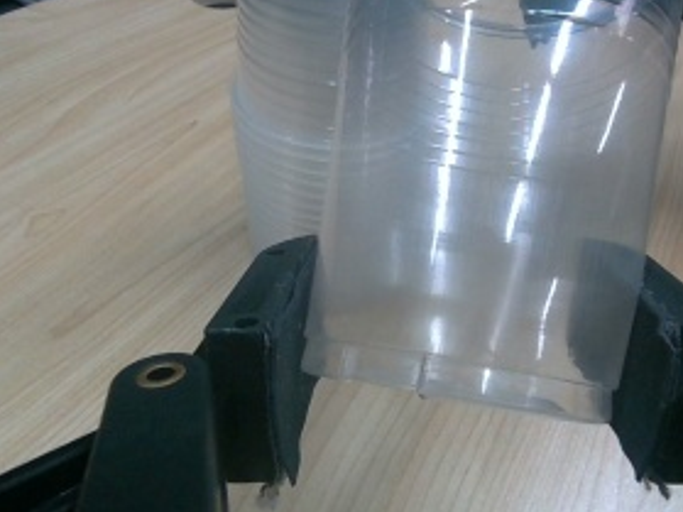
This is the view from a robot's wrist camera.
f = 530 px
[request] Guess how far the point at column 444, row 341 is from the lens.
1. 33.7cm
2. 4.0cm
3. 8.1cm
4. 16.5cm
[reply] 3
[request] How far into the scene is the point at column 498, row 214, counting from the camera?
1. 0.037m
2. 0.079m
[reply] 2
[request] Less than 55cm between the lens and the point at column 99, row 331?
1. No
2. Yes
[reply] 2
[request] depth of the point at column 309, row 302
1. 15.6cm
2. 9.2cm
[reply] 2
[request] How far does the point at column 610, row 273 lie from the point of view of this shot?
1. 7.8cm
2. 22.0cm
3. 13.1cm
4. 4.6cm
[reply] 1
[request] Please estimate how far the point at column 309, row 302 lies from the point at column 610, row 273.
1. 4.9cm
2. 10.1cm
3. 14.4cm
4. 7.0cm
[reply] 1
